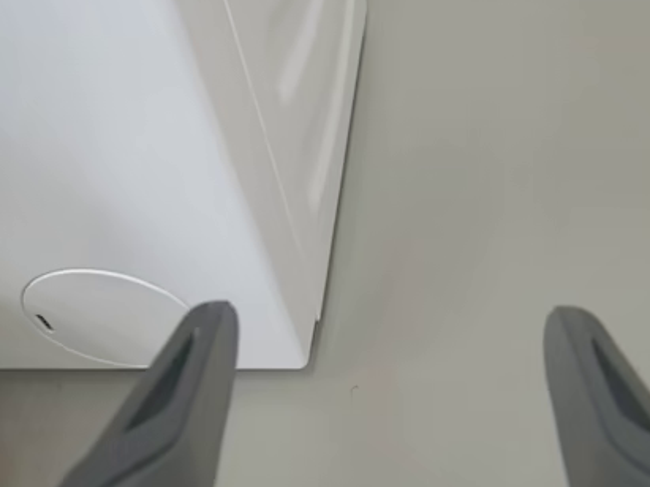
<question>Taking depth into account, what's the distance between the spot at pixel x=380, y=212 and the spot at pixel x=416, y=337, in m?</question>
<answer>0.112 m</answer>
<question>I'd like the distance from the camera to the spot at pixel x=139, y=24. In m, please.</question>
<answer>0.292 m</answer>
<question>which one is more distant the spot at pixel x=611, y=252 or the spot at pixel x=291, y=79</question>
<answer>The spot at pixel x=611, y=252</answer>
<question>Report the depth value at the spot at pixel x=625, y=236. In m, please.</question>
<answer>0.528 m</answer>
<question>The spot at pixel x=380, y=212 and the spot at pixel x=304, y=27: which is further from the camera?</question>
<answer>The spot at pixel x=380, y=212</answer>
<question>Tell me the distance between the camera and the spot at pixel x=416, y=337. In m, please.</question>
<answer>0.509 m</answer>
